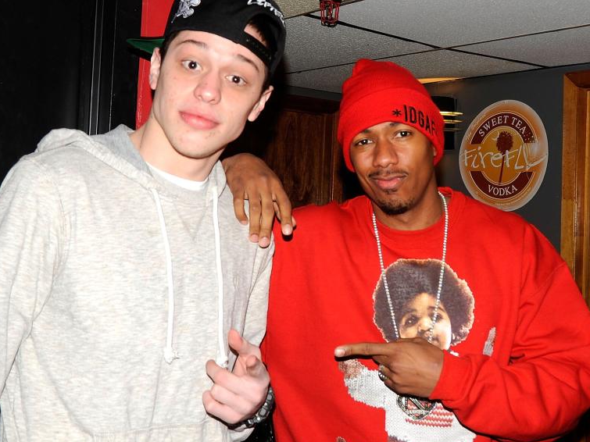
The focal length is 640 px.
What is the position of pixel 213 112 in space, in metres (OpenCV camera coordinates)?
(-0.15, -0.21, 1.22)

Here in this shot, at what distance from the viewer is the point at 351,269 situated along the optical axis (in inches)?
67.5

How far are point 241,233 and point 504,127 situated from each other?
316 centimetres

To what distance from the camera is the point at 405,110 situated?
6.12 ft

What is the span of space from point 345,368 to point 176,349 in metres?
0.57

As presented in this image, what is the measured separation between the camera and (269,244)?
152 cm

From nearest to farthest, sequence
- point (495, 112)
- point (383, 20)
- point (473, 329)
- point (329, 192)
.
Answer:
point (473, 329), point (383, 20), point (495, 112), point (329, 192)

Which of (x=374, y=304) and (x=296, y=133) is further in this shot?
(x=296, y=133)

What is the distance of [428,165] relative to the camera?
1.90 meters

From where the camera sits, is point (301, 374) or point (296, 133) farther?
point (296, 133)

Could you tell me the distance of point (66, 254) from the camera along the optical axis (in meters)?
1.09

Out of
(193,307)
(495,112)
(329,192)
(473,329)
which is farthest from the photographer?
(329,192)

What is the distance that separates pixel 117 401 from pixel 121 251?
265 millimetres

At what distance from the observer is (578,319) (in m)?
1.63

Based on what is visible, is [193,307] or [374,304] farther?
[374,304]

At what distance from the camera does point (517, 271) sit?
1.67 metres

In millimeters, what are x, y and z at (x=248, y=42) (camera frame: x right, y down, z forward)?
(-91, -352, 1266)

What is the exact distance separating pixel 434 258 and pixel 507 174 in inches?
103

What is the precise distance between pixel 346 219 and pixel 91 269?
2.94 ft

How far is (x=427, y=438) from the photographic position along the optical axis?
1.57 metres

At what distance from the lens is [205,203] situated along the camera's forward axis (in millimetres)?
1327

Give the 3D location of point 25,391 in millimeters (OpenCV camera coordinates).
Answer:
(-456, 289, 1066)

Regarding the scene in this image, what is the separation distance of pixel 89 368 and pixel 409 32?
2.49 metres
